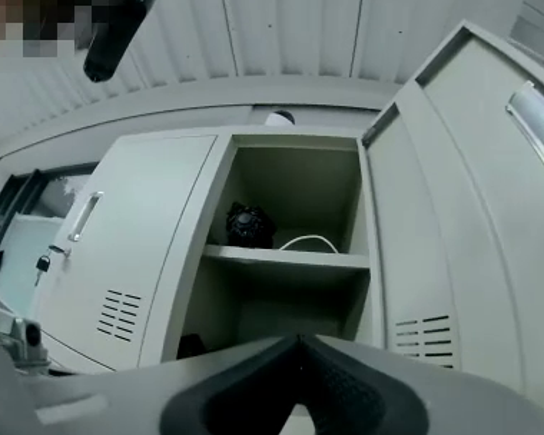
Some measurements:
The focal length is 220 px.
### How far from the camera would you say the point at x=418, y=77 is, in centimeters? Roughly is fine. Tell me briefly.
Roughly 24 cm from the viewpoint.

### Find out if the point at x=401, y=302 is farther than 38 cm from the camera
No

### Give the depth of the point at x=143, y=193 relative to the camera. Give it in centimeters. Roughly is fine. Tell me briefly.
36 cm, roughly.

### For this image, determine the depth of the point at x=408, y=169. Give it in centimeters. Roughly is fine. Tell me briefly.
Estimated at 24 cm.

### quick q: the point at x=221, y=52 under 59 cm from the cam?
No

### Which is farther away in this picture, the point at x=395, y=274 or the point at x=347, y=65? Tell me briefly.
Farther: the point at x=347, y=65

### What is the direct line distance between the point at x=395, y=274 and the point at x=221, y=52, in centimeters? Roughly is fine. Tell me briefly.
Just about 149 cm.

